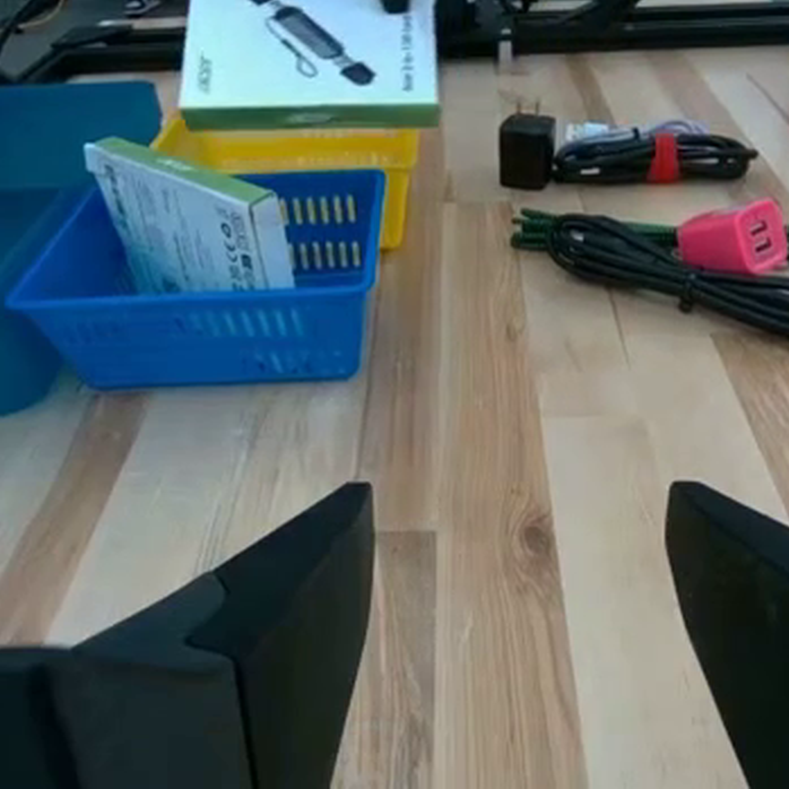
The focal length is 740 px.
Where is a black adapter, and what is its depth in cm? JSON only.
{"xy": [530, 132], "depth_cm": 46.2}
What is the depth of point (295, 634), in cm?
7.2
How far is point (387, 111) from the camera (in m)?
0.335
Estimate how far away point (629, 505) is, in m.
0.284
